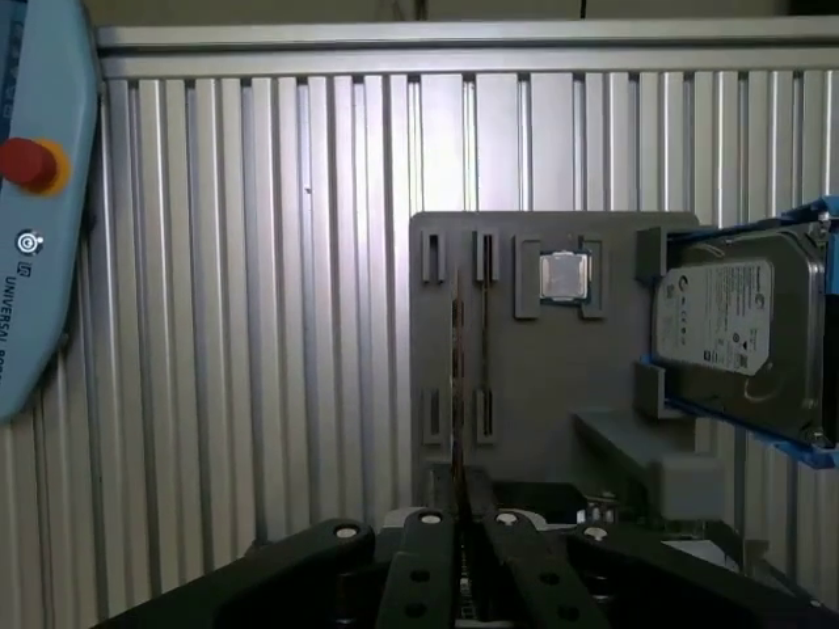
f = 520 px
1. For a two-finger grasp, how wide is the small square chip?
0.033 metres.
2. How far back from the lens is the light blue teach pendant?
0.334 metres.
